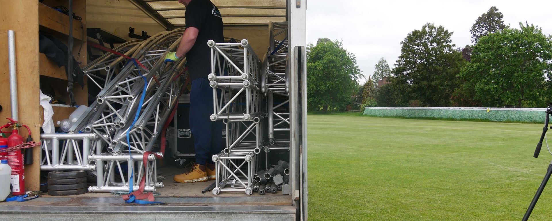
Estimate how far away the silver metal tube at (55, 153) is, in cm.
332.0
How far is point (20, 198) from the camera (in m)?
2.90
